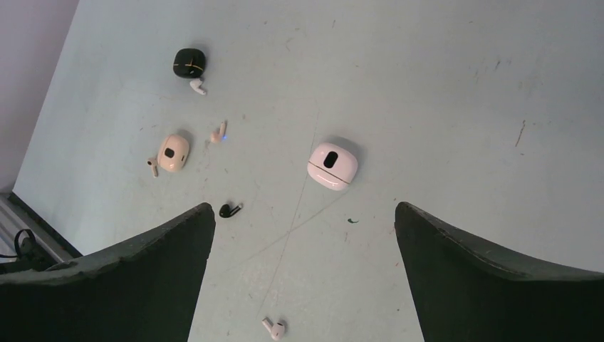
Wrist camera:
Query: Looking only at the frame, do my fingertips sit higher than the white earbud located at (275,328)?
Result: Yep.
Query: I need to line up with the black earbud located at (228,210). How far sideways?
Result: Around 9.9 centimeters left.
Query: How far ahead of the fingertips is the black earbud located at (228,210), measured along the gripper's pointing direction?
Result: Approximately 13.5 centimeters.
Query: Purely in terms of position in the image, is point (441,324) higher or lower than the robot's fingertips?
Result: Point (441,324) is lower in the image.
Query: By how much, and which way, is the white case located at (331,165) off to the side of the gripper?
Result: For the white case located at (331,165): 3.0 centimeters right.
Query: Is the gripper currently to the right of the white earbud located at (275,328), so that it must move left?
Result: yep
